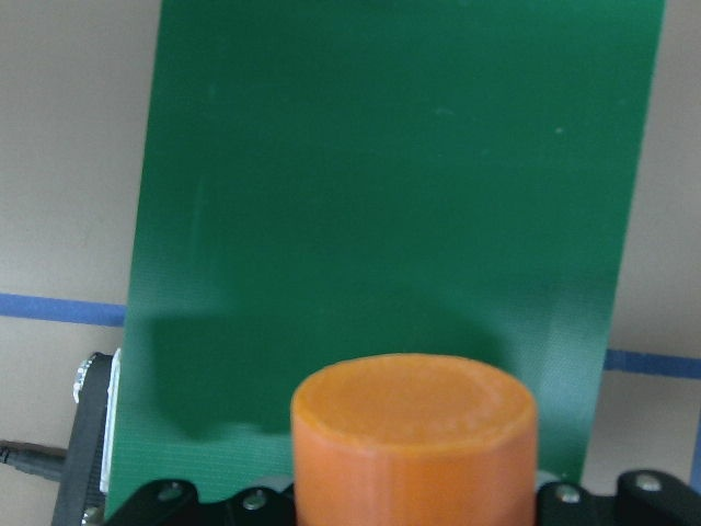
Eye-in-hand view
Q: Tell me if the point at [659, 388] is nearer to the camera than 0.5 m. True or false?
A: True
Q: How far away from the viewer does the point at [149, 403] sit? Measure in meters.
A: 0.160 m
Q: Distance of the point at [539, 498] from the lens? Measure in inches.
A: 4.3 in
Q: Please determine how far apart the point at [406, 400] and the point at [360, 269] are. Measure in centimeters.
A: 4.8 cm
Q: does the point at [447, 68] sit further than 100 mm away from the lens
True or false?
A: True
